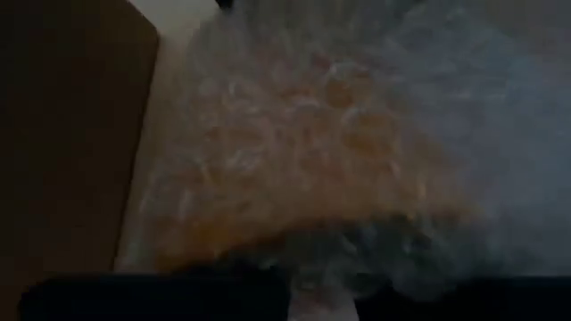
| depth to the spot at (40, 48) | 13.9 cm |
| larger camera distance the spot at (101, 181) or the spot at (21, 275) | The spot at (101, 181) |
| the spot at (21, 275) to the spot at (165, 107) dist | 11.3 cm |
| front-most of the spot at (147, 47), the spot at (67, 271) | The spot at (67, 271) |
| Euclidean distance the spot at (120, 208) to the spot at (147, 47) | 11.2 cm |
